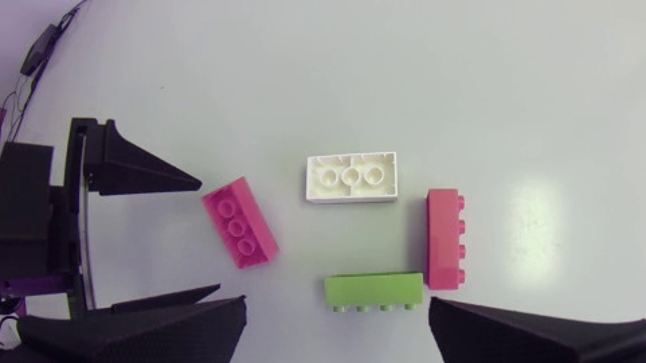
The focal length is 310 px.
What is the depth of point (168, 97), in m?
0.289
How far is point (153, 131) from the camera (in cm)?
29.0
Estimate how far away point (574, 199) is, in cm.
18.8
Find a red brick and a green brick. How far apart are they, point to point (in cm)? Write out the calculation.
Red brick: at (445, 238), depth: about 18.1 cm
Green brick: at (374, 288), depth: about 18.8 cm
Gap in the image plane: about 5.3 cm
Depth gap = 18.8 - 18.1 = 0.7 cm
Straight-line distance = sqrt(gap in the image plane^2 + depth gap^2) = sqrt(5.3^2 + 0.7^2) = 5.3 cm
